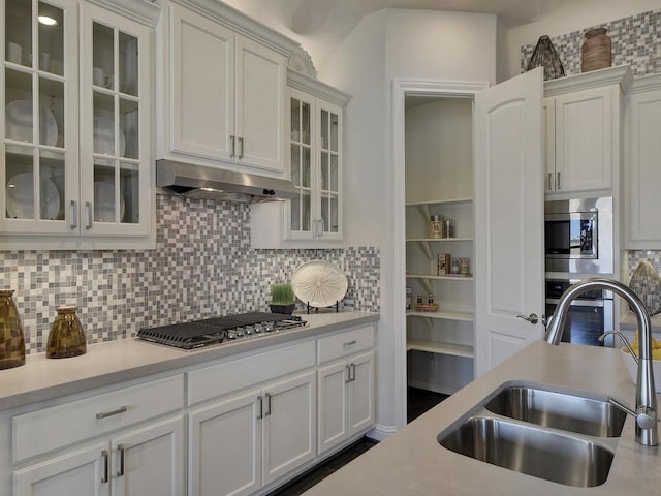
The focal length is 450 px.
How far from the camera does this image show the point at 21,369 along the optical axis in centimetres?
168

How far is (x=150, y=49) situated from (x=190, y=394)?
156 centimetres

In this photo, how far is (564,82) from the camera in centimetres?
292

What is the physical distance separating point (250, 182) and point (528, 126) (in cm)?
167

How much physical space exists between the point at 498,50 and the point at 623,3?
859 mm

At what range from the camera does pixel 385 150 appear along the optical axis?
315 centimetres

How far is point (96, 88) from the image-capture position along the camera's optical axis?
189 centimetres

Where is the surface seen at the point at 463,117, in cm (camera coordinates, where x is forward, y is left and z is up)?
(399, -117, 115)

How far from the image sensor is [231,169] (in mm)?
2396

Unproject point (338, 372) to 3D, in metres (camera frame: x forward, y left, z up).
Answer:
(2.79, -0.05, -0.76)

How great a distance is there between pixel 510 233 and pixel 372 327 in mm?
1085

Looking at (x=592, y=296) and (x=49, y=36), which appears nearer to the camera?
(x=49, y=36)

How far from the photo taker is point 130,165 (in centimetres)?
202

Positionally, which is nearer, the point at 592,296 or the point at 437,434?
the point at 437,434

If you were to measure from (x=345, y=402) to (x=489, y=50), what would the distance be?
8.47 ft

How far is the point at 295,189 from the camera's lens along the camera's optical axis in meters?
2.71

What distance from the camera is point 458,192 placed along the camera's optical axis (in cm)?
402

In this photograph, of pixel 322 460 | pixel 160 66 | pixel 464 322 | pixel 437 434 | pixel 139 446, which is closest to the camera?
pixel 437 434

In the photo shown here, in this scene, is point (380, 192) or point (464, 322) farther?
point (464, 322)

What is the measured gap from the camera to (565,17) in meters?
3.35

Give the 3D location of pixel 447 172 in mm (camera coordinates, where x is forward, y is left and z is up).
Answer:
(4070, -1050, 680)

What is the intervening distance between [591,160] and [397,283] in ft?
4.76

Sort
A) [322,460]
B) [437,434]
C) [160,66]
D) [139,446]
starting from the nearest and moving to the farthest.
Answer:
[437,434], [139,446], [160,66], [322,460]
